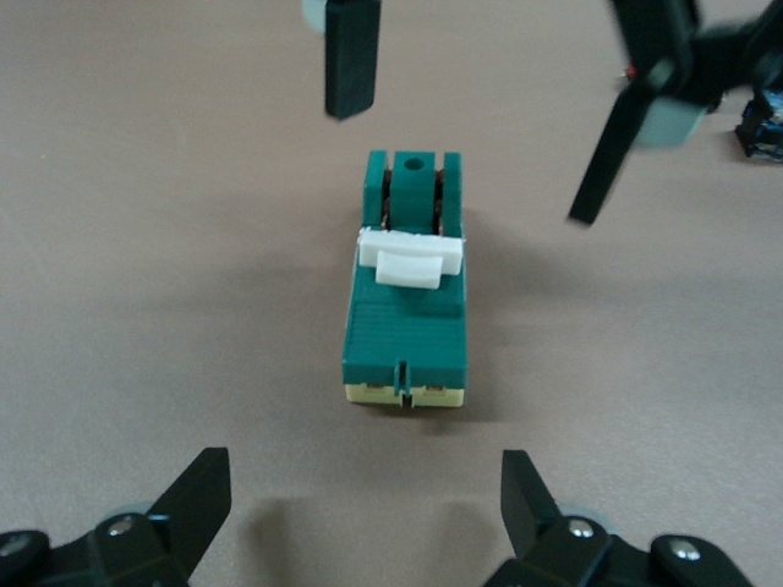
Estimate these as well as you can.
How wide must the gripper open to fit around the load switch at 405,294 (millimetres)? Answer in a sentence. The real width of the load switch at 405,294 is roughly 43 mm.
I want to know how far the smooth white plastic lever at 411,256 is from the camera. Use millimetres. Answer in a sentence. The distance from the camera to the smooth white plastic lever at 411,256 is 172 mm.
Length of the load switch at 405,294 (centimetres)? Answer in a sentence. The object referred to as the load switch at 405,294 is roughly 10.8 cm long.
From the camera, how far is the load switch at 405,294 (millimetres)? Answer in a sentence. The load switch at 405,294 sits 179 mm from the camera.
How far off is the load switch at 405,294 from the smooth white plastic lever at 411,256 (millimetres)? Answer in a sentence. The direct distance between the smooth white plastic lever at 411,256 and the load switch at 405,294 works out to 15 mm.
